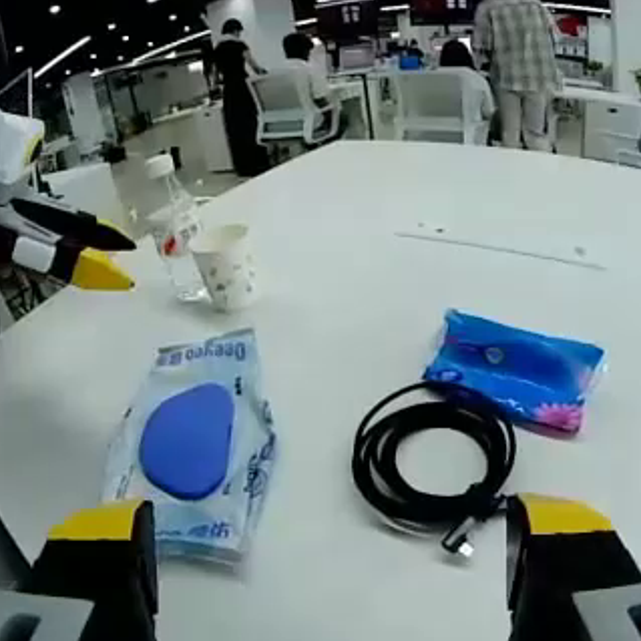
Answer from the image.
With the camera at the origin and axes x right, y up, z backward, what are the coordinates of the wipes pack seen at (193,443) in cm?
(-9.8, -8.6, -29.2)
where is the bottle relative to the camera? answer as x, y, z in cm, using x right, y up, z backward.
(-16.5, 11.3, -43.4)
Where in 3D space is the paper cup, relative to the camera? Use the camera axes x right, y up, z backward and give the answer in cm.
(-10.4, 7.4, -40.8)
From the gripper camera's point of view, where exactly is the blue packet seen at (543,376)? Please answer with x, y, z in cm using the axes x right, y up, z backward.
(16.0, -3.8, -28.5)
